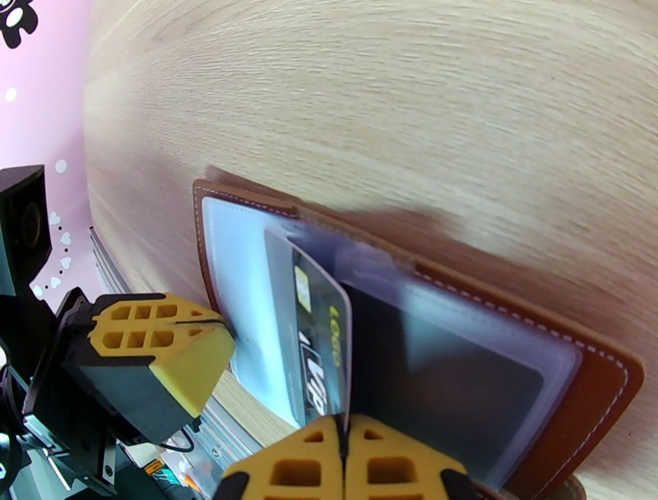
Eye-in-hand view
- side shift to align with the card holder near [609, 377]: 0.053 m right
